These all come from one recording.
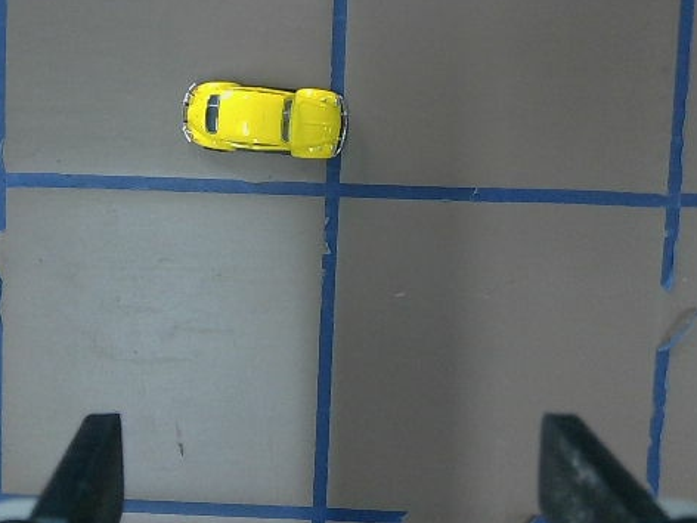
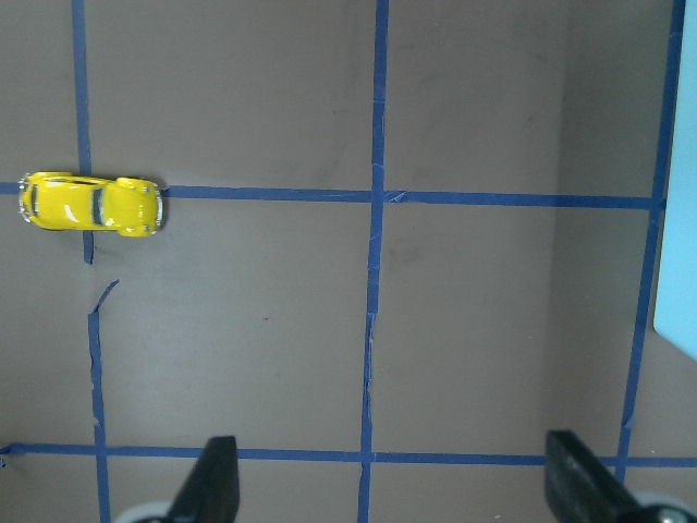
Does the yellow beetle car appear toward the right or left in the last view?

left

